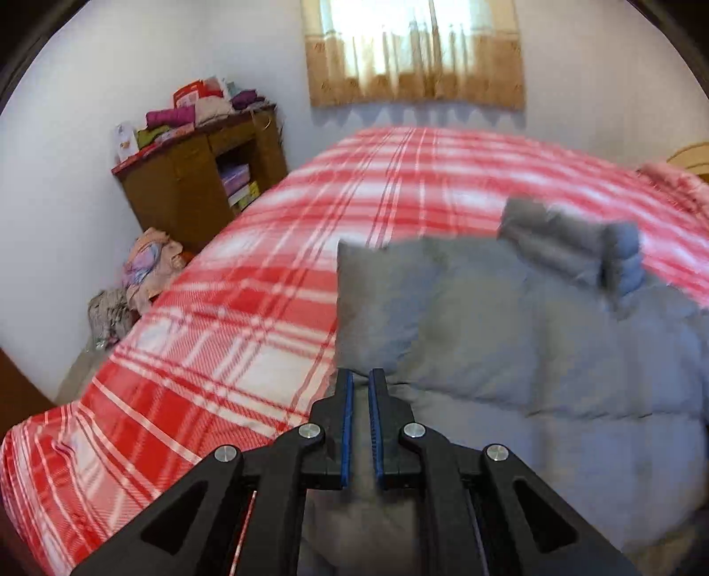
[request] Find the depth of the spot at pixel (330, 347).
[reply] approximately 0.191 m
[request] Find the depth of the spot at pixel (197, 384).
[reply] approximately 0.175 m
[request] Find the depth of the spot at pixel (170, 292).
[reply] approximately 0.278 m
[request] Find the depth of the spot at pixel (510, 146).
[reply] approximately 0.631 m
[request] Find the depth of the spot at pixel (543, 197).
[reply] approximately 0.355 m
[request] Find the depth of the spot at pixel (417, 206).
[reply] approximately 0.342 m
